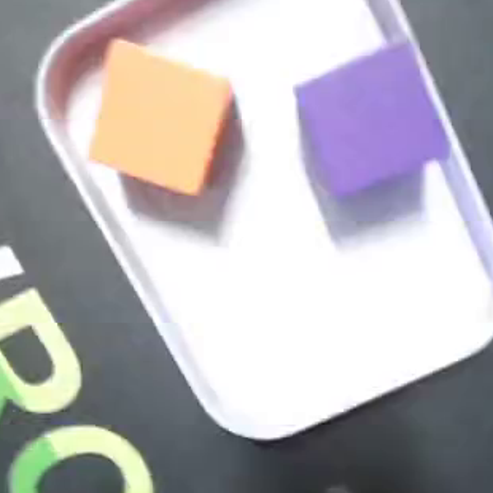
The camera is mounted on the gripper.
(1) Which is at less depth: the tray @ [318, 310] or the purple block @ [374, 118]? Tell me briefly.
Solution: The purple block is closer.
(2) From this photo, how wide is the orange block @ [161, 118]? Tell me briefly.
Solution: Close to 24 millimetres.
